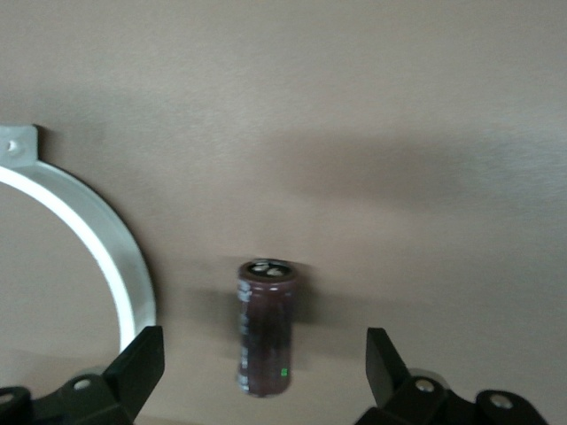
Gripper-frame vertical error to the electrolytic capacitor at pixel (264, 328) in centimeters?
Up: 1.0 cm
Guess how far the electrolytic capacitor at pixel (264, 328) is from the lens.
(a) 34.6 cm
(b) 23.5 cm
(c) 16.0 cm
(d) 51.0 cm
(c)
